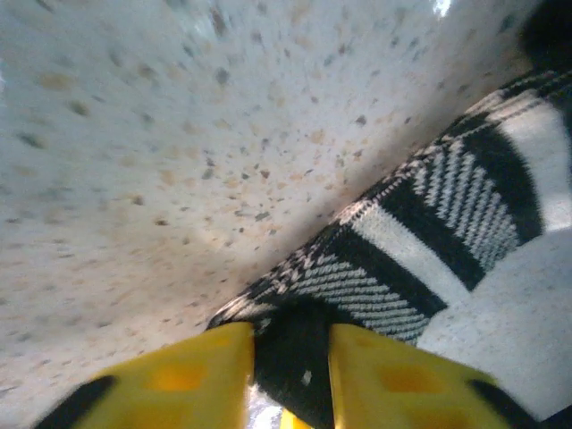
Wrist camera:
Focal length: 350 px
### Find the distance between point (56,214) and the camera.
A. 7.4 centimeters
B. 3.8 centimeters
A

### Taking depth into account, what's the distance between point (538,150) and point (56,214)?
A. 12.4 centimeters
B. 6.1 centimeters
A

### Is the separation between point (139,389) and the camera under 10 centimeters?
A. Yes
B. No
A

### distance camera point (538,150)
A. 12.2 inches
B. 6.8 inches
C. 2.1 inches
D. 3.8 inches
D

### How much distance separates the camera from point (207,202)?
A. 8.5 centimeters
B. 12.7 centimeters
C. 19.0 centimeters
A

